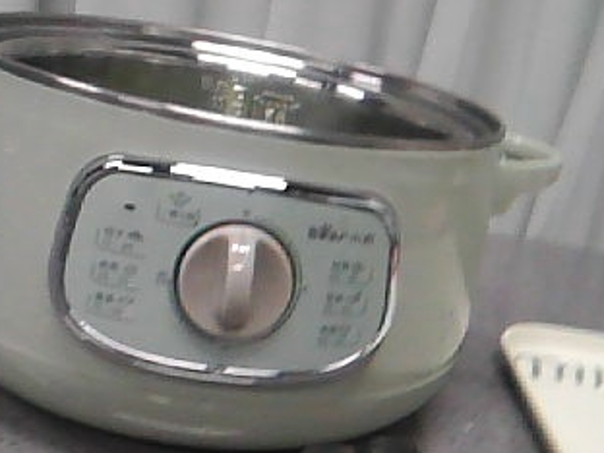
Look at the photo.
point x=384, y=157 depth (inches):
13.2
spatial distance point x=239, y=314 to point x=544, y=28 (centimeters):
52.7
